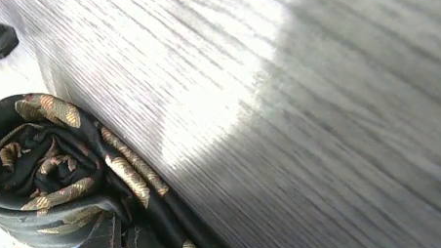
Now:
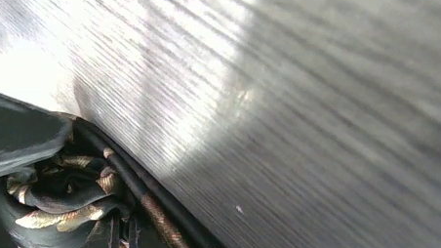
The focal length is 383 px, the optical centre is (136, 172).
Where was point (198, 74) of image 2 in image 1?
[131, 42]
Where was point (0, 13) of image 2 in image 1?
out of view
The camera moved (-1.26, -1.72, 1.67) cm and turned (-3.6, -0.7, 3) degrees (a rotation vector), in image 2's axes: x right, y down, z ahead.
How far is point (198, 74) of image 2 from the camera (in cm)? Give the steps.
In image 1: (131, 42)
Lens distortion: small
Without the rotation = (131, 42) rotated by (3.6, 0.7, -3) degrees = (128, 15)
Disparity in x = 128 − 198 = -70 px
Pixels from centre = 128 − 136 = -8 px
Depth = (focal length × move right − pixels from centre × move ahead) ÷ disparity = (383 × (-1.26) − (-8) × 1.67) ÷ (-70) = (-482.58 − (-13.36)) ÷ (-70) = -469.22 ÷ (-70) = 6.7 cm
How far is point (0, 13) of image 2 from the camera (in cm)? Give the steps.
In image 1: out of view, so can't triangulate
Depth by eye ≈ 13.7 cm
